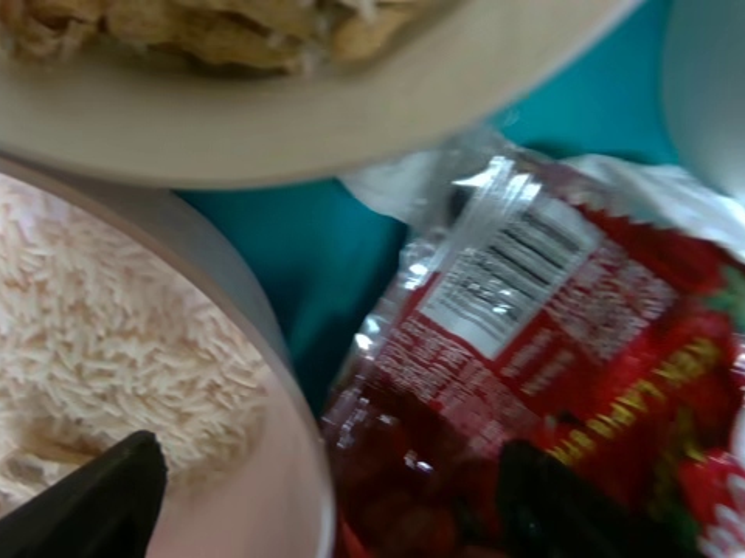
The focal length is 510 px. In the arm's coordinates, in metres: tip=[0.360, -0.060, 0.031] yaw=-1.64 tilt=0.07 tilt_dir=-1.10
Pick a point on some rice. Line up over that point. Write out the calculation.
Rice: pixel (53, 347)
Where the gripper would land: (321, 377)
Error right in the image ~ -0.057 m
Error up in the image ~ 0.013 m
Image right, in the arm's axes = (cos(yaw), sin(yaw)) = (cos(-1.64), sin(-1.64)) = (-0.069, -0.998)
Image up, in the arm's axes = (-sin(yaw), cos(yaw)) = (0.998, -0.069)
Move = error right * image right + error up * image up = -0.057 * (-0.069, -0.998) + 0.013 * (0.998, -0.069) = (0.017, 0.056) m
New position = tip + move = (0.360, -0.060) + (0.017, 0.056) = (0.377, -0.004) m
Length of the move = sqrt(0.017**2 + 0.056**2) = 0.059 m
Lined up already (within 0.02 m)? 0.059 >= 0.02, so no
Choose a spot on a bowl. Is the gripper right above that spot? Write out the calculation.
Bowl: pixel (266, 509)
Where the gripper would land: (321, 377)
Error right in the image ~ -0.013 m
Error up in the image ~ -0.023 m
Image right, in the arm's axes = (cos(yaw), sin(yaw)) = (cos(-1.64), sin(-1.64)) = (-0.069, -0.998)
Image up, in the arm's axes = (-sin(yaw), cos(yaw)) = (0.998, -0.069)
Move = error right * image right + error up * image up = -0.013 * (-0.069, -0.998) + (-0.023) * (0.998, -0.069) = (-0.022, 0.015) m
New position = tip + move = (0.360, -0.060) + (-0.022, 0.015) = (0.338, -0.045) m
Length of the move = sqrt((-0.022)**2 + 0.015**2) = 0.027 m
Lined up (within 0.02 m)? 0.027 >= 0.02, so no
